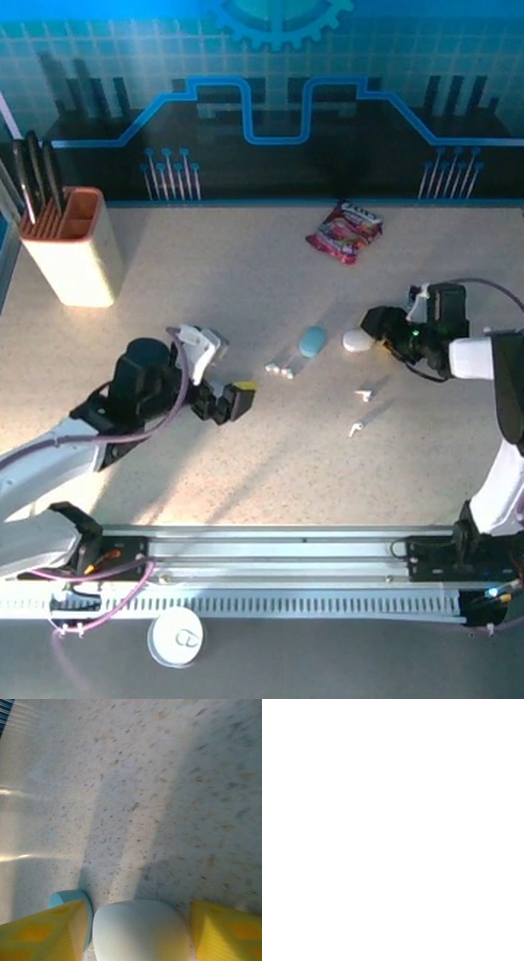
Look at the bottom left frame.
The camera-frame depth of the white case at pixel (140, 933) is 9cm.
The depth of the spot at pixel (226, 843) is 9cm.
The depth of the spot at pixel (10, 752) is 42cm.
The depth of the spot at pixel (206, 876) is 10cm.
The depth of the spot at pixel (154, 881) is 12cm.
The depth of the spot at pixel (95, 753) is 17cm.
